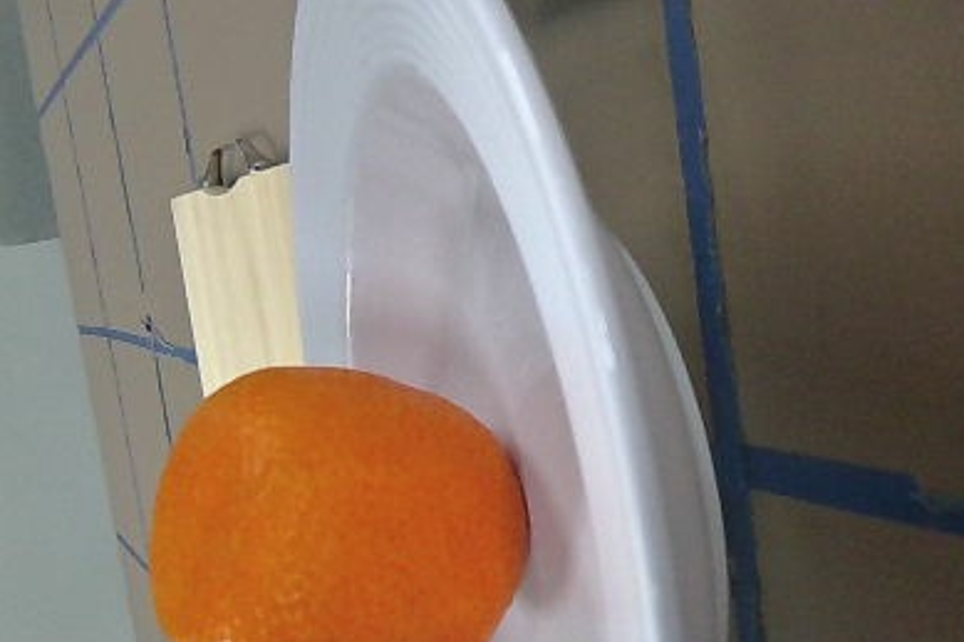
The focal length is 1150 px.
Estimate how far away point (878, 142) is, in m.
0.200
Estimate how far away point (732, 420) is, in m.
0.249
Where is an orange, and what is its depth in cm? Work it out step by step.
Position in the image: (340, 511)
Edge pixels: (152, 540), (526, 540)
Span in pixels = 526 - 152 = 374 px
Actual span ≈ 7.0 cm
Depth = focal length · actual span / span in pixels = 1150 · 7.0 / 374 = 21.5 cm
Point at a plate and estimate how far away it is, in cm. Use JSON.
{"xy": [462, 273], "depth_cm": 25.1}
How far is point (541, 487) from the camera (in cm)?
23.7
